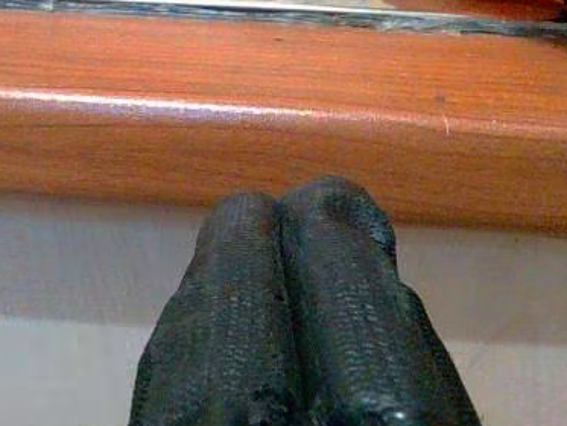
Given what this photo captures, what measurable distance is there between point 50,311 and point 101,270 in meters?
0.03

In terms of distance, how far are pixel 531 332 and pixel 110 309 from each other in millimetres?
151

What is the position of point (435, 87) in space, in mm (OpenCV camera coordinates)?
(42, -35, 172)

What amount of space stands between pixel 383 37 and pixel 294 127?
63 mm

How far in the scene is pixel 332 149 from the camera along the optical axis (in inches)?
6.43

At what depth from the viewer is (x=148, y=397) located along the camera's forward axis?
0.06 metres

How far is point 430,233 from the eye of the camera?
0.642ft

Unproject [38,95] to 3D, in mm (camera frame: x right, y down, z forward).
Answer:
(-65, -31, 155)

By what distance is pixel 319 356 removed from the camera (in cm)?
6.4

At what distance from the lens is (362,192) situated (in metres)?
0.10

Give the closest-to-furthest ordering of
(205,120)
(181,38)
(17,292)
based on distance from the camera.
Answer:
(205,120), (181,38), (17,292)

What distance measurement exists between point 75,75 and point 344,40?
0.09m

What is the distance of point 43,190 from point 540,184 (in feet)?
0.44

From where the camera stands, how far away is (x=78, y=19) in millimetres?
197

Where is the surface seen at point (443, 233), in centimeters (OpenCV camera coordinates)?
(4.8, 0.6, 19.5)

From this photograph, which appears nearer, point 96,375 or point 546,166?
point 546,166

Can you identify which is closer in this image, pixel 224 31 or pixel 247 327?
pixel 247 327

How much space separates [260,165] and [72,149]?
0.05 metres

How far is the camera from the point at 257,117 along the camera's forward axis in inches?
6.27

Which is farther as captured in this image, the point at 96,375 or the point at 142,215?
the point at 96,375

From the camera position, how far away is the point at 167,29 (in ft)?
0.64

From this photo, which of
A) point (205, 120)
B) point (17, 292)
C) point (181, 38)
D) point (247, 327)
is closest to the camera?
point (247, 327)

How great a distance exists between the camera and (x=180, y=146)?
0.16m
